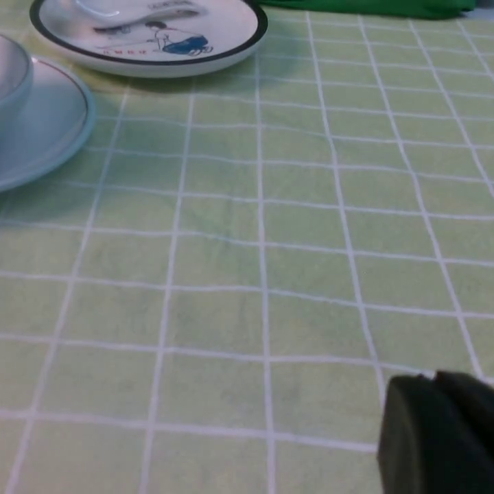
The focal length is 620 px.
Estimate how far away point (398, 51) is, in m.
0.538
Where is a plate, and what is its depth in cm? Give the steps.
Location: (178, 46)
Edges: (45, 39), (262, 39)
Apparent size = 262 - 45 = 217 px
Actual size ≈ 16.3 cm
Depth = focal length * actual size / apparent size = 620 * 16.3 / 217 = 46.6 cm
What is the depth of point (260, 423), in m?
0.255
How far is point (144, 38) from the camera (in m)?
0.509
